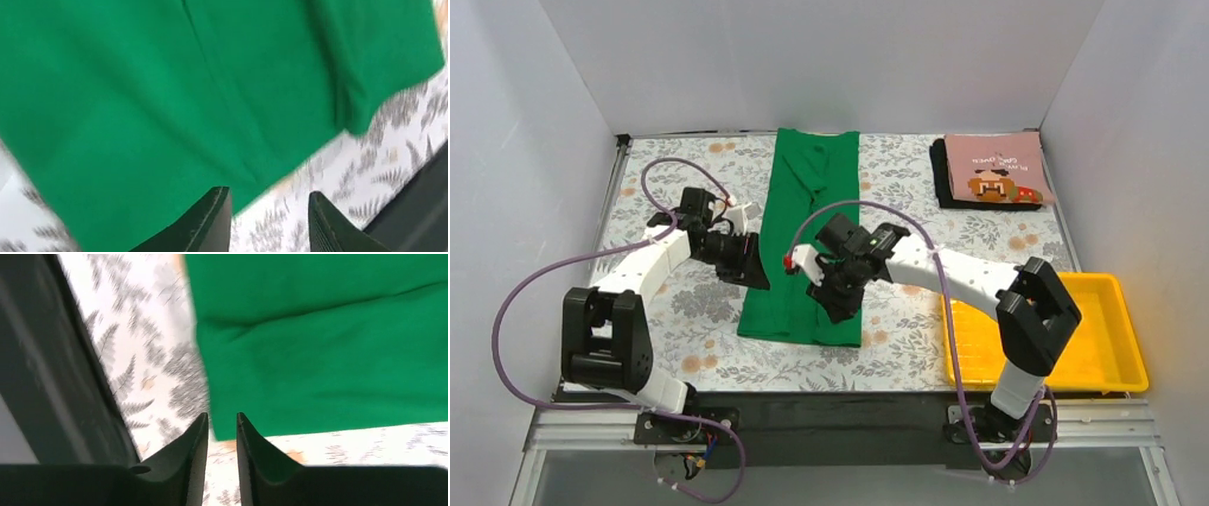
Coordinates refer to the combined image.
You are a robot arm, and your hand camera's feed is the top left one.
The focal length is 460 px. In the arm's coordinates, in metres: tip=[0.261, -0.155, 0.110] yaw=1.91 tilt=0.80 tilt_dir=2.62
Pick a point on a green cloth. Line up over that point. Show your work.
Green cloth: pixel (174, 10)
Spot straight below the gripper: (147, 122)
Gap right in the picture ≈ 0.018 m
Gap up in the picture ≈ 0.050 m
Picture right, in the arm's axes = (cos(yaw), sin(yaw)) = (cos(1.91), sin(1.91)) = (-0.333, 0.943)
Picture up, in the arm's axes = (-sin(yaw), cos(yaw)) = (-0.943, -0.333)
Move = gap right × picture right + gap up × picture up = 0.018 × (-0.333, 0.943) + 0.050 × (-0.943, -0.333) = (-0.053, 0.000) m
Target = tip + move = (0.261, -0.155) + (-0.053, 0.000) = (0.208, -0.155) m
Distance to move = √((-0.053)² + 0.000²) = 0.053 m
Lined up to begin with (within 0.02 m)? 0.053 ≥ 0.02, so no
